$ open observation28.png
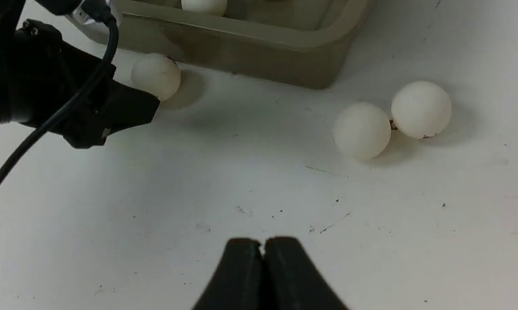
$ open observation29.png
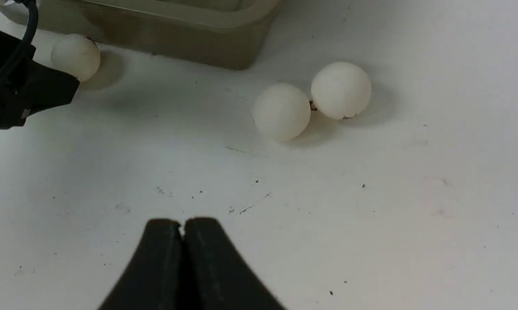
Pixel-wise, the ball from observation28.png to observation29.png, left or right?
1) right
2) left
2)
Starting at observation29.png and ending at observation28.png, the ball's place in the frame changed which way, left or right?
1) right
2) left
1)
